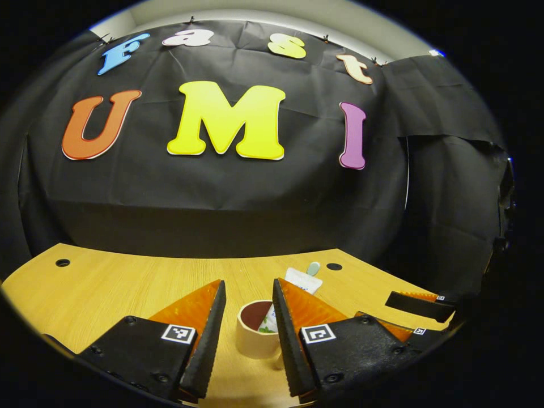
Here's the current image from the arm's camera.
How far does the camera sit from the point at (314,216)? Use centimetres. Leave out the unit.
=> 60.6
Of the point at (263,173) and the point at (376,311), is the latter farther from the camera?
=> no
What depth does the camera see the point at (160,136) at? Use centimetres. Leave out the unit.
=> 40.4
